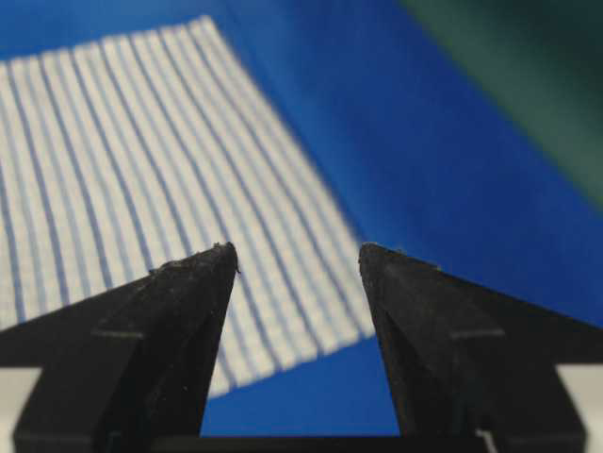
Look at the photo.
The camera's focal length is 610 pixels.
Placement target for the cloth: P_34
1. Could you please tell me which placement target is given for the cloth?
The placement target given for the cloth is P_34.
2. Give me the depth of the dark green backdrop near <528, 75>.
49.9 cm.
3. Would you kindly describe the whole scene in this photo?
A pale cloth with dark stripes lies flat on a blue surface, running out of view on the left. A dark green area fills the upper right corner. Two black gripper fingers reach in from the bottom of the view.
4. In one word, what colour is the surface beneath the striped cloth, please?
Blue
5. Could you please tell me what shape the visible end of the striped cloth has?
The visible end of the cloth is roughly rectangular, with fairly straight edges and distinct corners.
